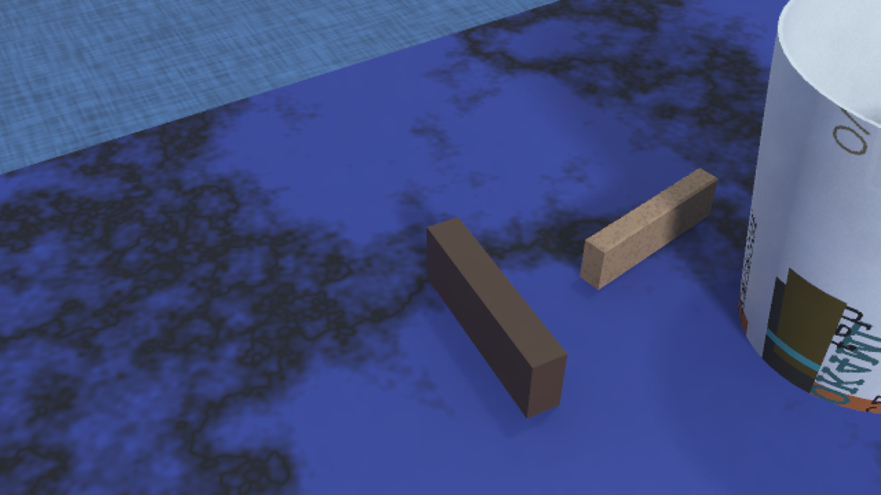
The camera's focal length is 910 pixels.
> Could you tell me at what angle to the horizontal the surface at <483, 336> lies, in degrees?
90
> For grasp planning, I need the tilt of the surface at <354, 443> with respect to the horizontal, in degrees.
0
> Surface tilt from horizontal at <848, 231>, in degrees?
83
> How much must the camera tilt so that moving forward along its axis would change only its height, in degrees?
48
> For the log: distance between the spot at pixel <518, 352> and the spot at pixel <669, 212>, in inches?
4
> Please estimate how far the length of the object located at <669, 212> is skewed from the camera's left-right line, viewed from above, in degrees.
41
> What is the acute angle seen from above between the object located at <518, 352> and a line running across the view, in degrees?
63
